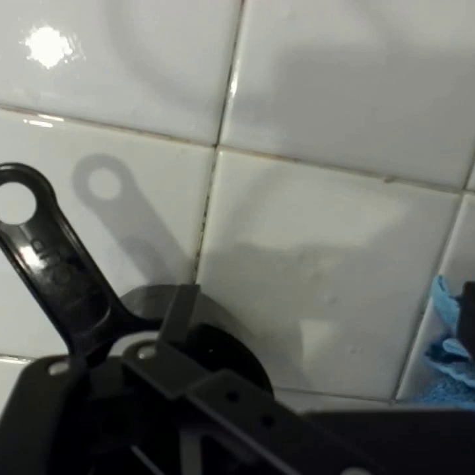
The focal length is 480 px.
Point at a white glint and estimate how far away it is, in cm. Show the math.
Pixel: (50, 48)
Edges: (36, 60), (59, 33)
Size in the image = √((59 - 36)² + (60 - 33)²) = 35 px
Real size ≈ 1.3 cm
Depth = focal length · real size / size in the image = 480 · 1.3 / 35 = 17.8 cm
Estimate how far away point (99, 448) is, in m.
0.113
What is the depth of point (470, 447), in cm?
8.6
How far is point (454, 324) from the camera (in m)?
0.205
